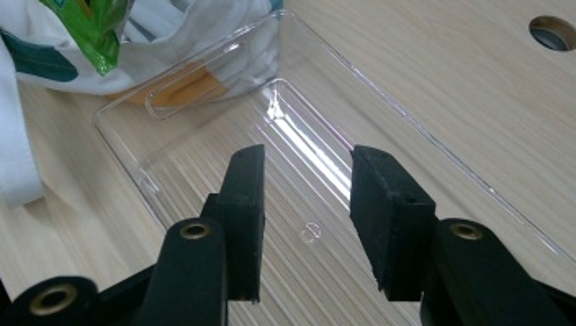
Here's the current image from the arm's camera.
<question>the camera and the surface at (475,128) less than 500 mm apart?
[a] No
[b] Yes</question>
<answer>b</answer>
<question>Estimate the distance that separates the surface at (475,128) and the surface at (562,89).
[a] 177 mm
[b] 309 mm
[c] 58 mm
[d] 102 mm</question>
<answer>d</answer>
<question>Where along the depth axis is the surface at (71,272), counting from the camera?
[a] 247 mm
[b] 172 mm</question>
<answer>a</answer>
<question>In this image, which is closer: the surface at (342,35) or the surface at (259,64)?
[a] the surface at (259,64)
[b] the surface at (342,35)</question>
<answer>a</answer>
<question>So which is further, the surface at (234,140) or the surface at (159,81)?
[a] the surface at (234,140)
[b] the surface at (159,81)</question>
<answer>a</answer>
